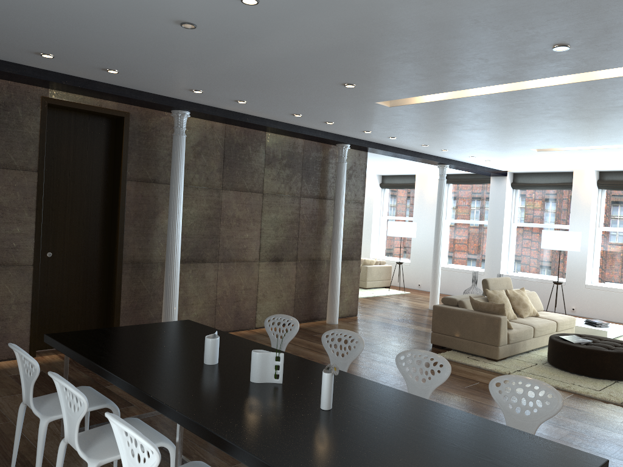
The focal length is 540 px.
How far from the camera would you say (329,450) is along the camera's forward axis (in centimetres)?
223

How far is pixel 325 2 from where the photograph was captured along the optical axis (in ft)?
10.7

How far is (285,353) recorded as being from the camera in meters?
3.77

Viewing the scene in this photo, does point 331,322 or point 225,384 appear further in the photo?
point 331,322

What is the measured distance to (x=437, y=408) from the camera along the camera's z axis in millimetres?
2823

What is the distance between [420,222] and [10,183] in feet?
33.4

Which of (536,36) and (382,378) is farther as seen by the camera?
(382,378)

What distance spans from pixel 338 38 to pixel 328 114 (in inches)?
112

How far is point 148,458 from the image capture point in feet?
7.09

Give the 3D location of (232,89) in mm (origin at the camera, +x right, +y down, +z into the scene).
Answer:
(-831, -1525, 5694)

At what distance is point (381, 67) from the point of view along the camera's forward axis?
4.56m

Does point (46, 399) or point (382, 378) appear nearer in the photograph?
point (46, 399)

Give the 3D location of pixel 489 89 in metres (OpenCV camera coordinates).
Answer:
(1.73, -1.40, 5.25)

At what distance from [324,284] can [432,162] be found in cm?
342

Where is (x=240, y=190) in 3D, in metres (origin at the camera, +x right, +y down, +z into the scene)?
(-1.01, -0.60, 7.60)

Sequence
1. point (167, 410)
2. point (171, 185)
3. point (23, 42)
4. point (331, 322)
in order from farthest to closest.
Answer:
point (331, 322) → point (171, 185) → point (23, 42) → point (167, 410)

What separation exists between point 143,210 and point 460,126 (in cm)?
419

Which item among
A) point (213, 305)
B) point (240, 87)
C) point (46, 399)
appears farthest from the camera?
point (213, 305)

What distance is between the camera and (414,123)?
7.00m

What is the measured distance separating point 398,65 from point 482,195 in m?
9.21

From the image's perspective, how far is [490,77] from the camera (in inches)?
184

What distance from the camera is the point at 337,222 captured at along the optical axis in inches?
341

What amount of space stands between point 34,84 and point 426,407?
5.04 metres
